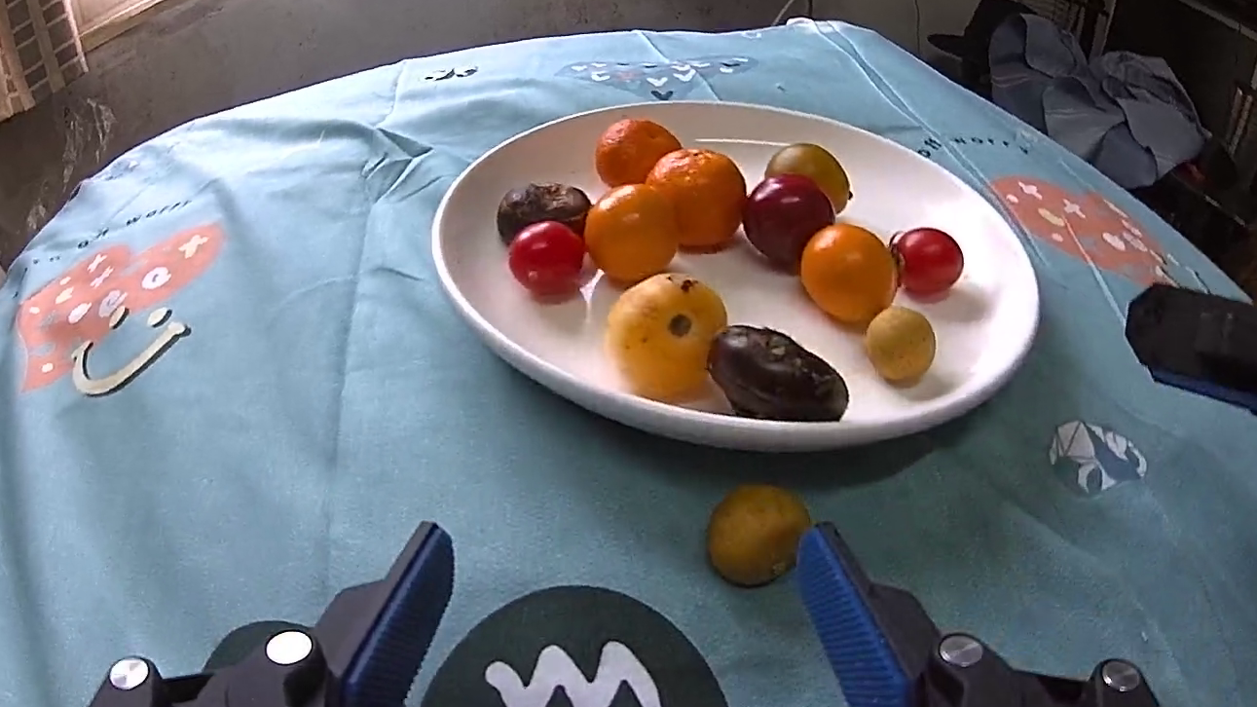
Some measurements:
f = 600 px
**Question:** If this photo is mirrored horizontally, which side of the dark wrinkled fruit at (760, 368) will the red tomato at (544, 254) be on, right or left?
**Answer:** right

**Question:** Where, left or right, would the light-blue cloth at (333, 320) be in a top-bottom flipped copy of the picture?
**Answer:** left

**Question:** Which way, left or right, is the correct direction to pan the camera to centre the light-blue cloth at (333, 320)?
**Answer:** left

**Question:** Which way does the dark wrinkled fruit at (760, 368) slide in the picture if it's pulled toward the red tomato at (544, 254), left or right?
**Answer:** left

